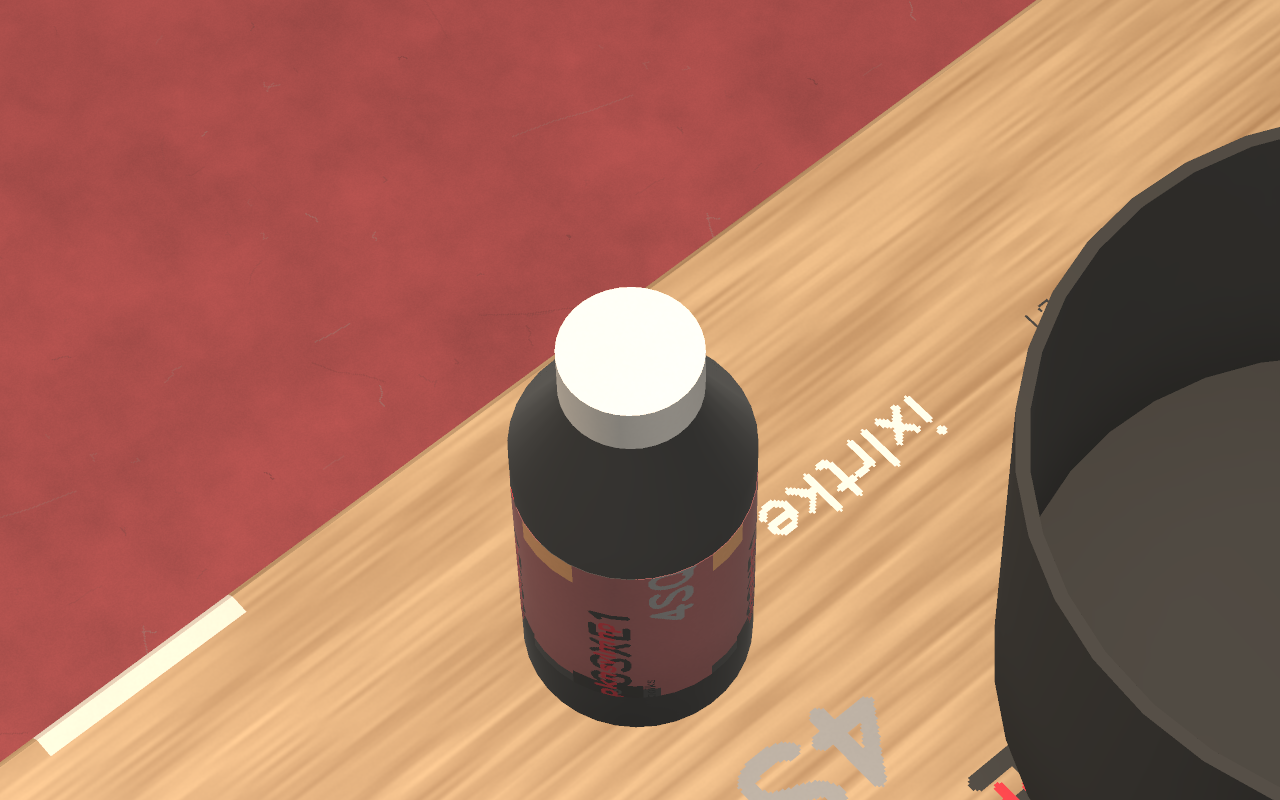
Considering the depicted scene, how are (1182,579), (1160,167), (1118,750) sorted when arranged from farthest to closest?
(1160,167), (1182,579), (1118,750)

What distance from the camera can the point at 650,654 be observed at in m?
0.774

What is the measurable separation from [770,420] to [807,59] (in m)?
0.998

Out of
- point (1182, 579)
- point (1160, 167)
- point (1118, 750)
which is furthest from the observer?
point (1160, 167)

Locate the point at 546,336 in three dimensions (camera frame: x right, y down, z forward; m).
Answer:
(-0.045, -0.031, 1.744)

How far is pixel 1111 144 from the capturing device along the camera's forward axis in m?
0.884

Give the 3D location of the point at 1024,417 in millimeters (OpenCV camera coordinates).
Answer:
(78, 4, 734)

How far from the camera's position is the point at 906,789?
0.796 m

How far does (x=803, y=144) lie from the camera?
1.799 metres

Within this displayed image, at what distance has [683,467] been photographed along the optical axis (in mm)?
728

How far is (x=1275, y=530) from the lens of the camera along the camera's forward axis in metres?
0.823

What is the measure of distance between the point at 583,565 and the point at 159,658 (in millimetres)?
122

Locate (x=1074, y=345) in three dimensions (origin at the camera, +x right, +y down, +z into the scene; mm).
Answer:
(93, -12, 776)

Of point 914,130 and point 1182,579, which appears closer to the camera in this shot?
point 1182,579

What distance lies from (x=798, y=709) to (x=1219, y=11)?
22.1cm

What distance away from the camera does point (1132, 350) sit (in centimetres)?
81.1

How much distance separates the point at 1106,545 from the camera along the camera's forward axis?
0.822 meters

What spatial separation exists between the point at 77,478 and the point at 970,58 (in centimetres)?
88.9

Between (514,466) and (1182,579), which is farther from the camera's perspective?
(1182,579)

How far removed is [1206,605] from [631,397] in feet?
0.562

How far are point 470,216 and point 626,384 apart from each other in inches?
42.27

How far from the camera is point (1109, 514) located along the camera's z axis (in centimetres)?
82.6
